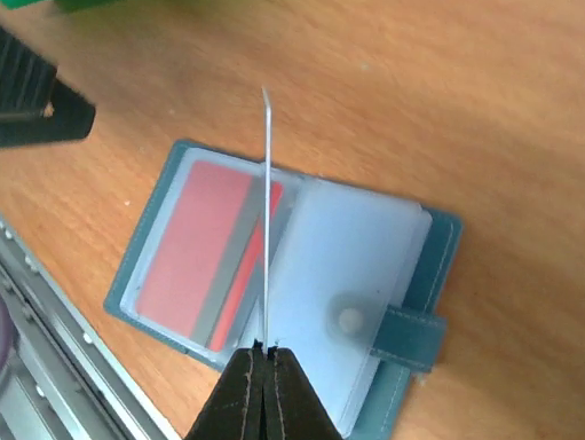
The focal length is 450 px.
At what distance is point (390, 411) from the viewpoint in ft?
0.58

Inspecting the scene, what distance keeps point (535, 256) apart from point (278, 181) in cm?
11.3

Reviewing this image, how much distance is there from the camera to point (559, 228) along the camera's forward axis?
184mm

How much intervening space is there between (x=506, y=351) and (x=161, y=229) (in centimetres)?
16.6

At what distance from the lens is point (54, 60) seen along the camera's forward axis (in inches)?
12.42

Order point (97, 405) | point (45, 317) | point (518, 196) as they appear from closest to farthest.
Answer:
point (518, 196) < point (97, 405) < point (45, 317)

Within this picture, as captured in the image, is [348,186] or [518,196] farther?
[348,186]

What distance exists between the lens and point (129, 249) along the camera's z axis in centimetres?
24.1

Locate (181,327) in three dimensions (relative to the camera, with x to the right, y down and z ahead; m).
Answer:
(-0.053, 0.051, 0.213)

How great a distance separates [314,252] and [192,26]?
17.3 cm

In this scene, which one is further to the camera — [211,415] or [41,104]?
[41,104]

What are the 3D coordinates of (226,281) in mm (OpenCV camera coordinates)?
(-32, 29, 212)

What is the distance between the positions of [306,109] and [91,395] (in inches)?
7.65

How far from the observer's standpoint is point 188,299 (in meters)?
0.22

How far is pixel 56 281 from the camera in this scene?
0.26m

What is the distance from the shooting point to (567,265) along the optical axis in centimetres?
18.0

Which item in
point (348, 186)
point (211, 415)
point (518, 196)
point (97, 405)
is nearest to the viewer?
point (211, 415)

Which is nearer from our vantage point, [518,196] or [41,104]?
[41,104]

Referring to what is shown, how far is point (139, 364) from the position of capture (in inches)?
9.04

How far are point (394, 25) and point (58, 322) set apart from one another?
0.823 feet

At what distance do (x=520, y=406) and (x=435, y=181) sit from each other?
3.70 inches

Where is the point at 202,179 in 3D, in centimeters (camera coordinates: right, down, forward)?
(-4.7, -2.1, 23.1)

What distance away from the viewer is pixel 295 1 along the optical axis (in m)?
0.26
